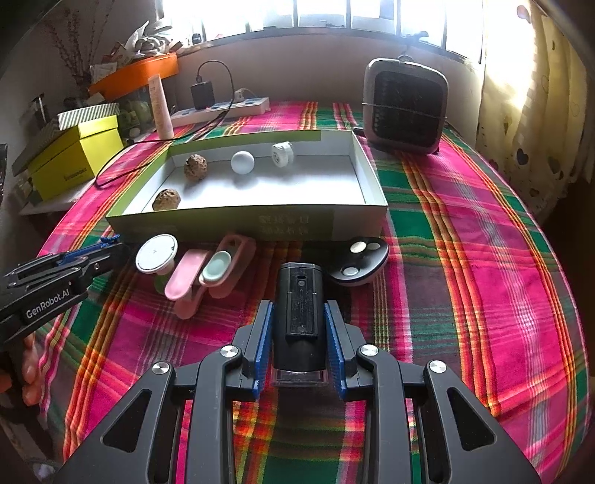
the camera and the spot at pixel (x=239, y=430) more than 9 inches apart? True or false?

False.

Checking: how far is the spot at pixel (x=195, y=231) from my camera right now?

16.6 centimetres.

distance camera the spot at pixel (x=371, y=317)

13.2 centimetres.

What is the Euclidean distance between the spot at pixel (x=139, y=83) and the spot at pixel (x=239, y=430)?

69.0 centimetres.

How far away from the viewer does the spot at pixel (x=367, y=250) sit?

13.9 centimetres.

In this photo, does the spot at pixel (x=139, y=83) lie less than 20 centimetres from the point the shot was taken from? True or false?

False.

